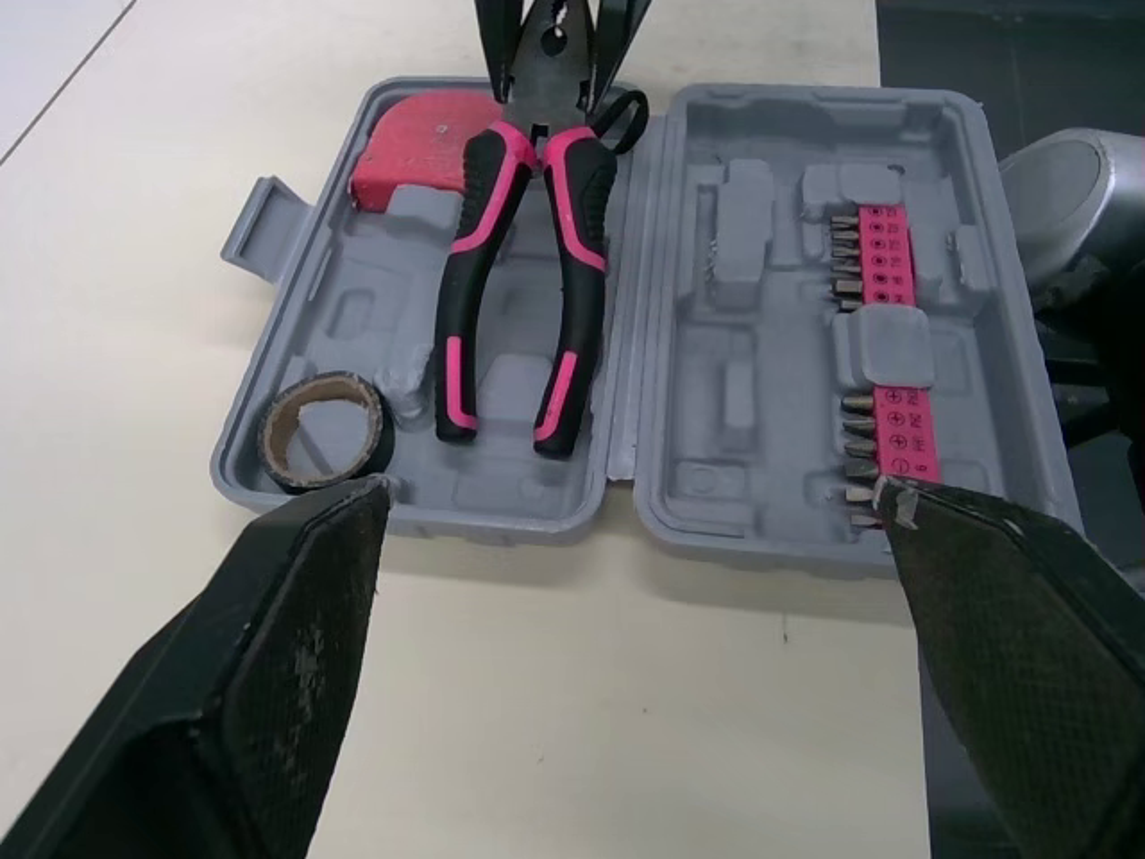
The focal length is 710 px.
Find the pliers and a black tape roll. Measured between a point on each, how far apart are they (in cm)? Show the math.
Pliers: pixel (550, 76), depth: about 22.0 cm
Black tape roll: pixel (328, 385), depth: about 22.9 cm
Offset in the image plane: about 12.1 cm
Depth offset = 22.9 - 22.0 = 0.9 cm
Straight-line distance = sqrt(offset in the image plane^2 + depth offset^2) = sqrt(12.1^2 + 0.9^2) = 12.1 cm
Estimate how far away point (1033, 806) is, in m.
0.068
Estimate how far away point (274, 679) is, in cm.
6.2
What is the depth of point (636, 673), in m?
0.191
